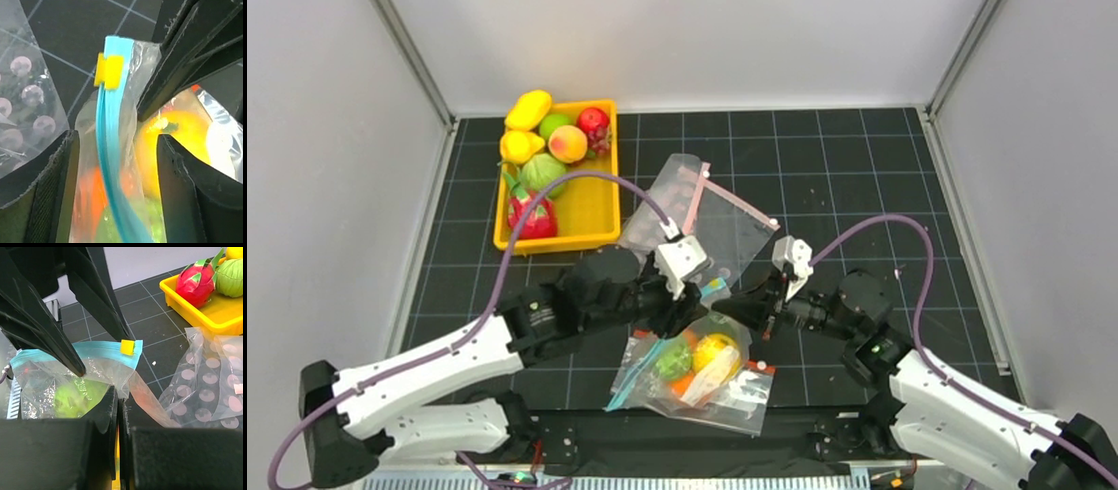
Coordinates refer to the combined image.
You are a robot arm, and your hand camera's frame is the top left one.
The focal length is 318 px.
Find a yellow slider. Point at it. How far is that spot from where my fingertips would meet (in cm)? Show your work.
Where the fingertips would meet: pixel (117, 138), depth ~ 14.9 cm
Yellow slider: pixel (110, 69), depth ~ 14.8 cm
Forward = object depth - fingertip depth = 14.8 - 14.9 = -0.1 cm
Right of the fingertips ~ -0.3 cm
Down from the fingertips ~ -3.2 cm
Total distance = sqrt(forward**2 + right**2 + down**2) = sqrt((-0.1)**2 + (-0.3)**2 + (-3.2)**2) = 3.2 cm
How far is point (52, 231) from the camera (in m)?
0.087
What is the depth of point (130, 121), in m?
0.159
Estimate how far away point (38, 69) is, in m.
0.389
